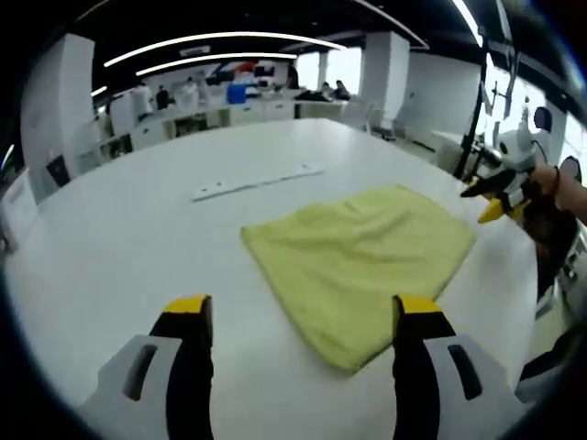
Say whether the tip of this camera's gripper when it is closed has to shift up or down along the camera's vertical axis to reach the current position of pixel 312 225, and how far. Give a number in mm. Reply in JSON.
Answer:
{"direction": "up", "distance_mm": 37}

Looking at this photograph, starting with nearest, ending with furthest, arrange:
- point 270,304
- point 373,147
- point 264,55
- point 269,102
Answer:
point 270,304, point 373,147, point 269,102, point 264,55

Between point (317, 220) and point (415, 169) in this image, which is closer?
point (317, 220)

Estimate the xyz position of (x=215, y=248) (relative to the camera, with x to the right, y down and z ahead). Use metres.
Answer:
(-0.108, 0.042, 0.230)

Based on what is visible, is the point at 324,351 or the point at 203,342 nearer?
the point at 203,342

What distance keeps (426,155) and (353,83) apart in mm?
2663

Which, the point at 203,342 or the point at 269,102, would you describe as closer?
the point at 203,342

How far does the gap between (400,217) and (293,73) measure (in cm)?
488.5

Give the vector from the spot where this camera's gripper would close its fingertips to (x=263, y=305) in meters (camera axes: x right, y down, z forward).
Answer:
(-0.034, 0.038, 0.052)

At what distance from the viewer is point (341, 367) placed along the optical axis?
0.126 m

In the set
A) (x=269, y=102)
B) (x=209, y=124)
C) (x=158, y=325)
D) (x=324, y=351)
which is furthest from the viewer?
(x=209, y=124)

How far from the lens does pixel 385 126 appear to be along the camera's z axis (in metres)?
3.131

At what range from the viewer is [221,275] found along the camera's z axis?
20.0 cm

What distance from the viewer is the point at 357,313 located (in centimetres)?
16.8

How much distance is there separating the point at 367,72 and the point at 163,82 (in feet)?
18.673

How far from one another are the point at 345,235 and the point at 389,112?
14.398 ft

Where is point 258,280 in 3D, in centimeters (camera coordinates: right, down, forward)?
(-4.6, 6.9, 20.0)

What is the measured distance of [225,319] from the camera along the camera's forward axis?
6.26 inches

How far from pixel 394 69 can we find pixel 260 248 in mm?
4686

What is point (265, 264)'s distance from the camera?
0.697 ft

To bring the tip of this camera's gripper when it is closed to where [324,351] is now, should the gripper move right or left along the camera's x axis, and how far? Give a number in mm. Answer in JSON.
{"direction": "right", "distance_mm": 23}

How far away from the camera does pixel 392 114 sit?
3544 mm

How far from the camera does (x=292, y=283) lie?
194 millimetres

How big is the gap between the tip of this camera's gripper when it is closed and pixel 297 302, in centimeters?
6.2

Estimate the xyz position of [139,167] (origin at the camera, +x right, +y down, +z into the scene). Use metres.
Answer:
(-0.510, -0.155, 0.446)

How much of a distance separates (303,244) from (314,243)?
0.046ft

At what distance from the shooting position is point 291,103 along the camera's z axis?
2.127 meters
